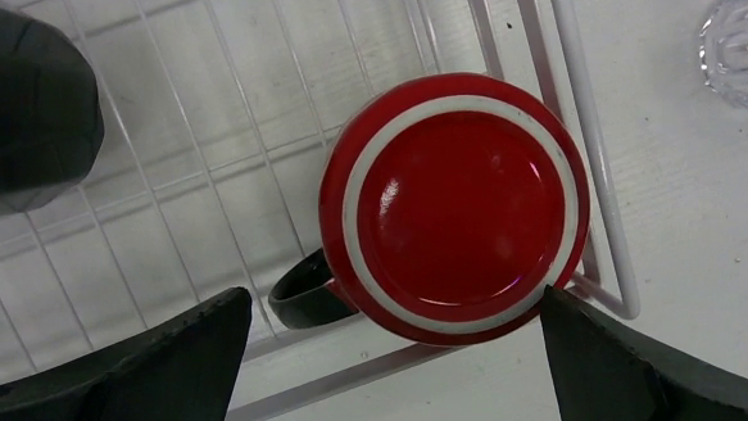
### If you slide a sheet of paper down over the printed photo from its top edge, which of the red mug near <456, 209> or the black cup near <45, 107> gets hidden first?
the black cup

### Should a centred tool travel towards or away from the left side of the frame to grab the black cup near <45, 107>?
towards

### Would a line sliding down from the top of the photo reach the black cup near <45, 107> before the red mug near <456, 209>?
yes

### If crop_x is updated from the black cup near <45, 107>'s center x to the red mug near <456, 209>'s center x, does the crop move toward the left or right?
right

